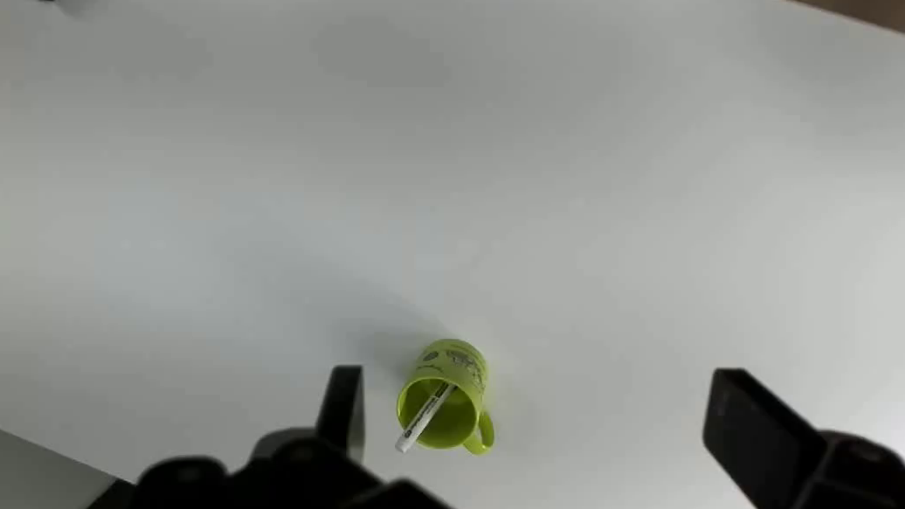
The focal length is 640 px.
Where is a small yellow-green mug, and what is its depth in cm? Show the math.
Position in the image: (452, 361)
Endpoints: (445, 340), (445, 448)
Size in the image = 448 − 340 = 108 px
True size ≈ 11.6 cm
Distance = focal length × true size / size in the image = 640 × 11.6 / 108 = 68.7 cm
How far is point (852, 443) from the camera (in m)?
0.12
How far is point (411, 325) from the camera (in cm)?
72.6
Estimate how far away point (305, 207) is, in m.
0.70
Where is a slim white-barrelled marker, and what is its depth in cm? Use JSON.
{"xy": [417, 425], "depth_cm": 65.8}
